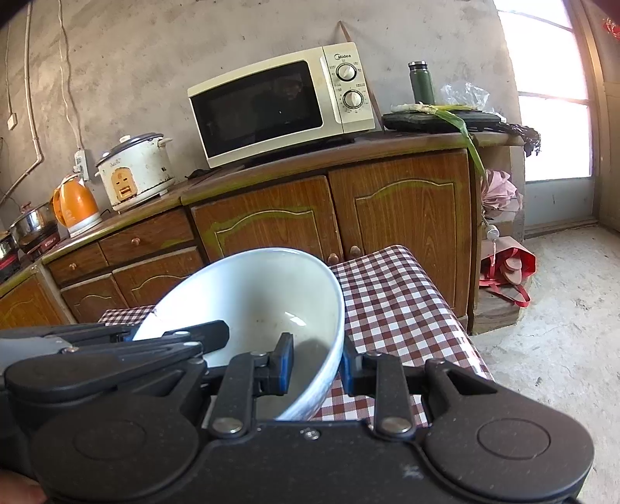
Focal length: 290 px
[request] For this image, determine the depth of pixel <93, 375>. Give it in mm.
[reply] 71 mm
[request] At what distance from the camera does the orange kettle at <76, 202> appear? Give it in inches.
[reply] 34 in
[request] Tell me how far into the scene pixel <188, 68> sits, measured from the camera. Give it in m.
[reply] 0.93 m
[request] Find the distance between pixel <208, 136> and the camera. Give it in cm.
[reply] 71 cm
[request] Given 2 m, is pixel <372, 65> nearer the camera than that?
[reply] yes
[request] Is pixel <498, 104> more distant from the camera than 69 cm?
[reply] yes
